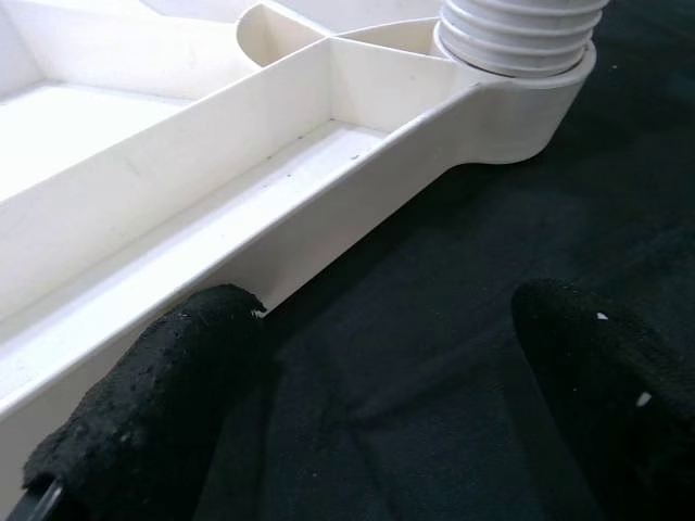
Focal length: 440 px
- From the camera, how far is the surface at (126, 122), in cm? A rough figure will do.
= 20
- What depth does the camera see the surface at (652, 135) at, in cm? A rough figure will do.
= 20
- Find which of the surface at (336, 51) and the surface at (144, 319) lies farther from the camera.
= surface at (336, 51)
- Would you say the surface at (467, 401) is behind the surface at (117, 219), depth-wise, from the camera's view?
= no
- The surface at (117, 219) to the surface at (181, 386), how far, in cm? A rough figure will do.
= 10
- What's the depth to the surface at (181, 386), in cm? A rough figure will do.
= 7
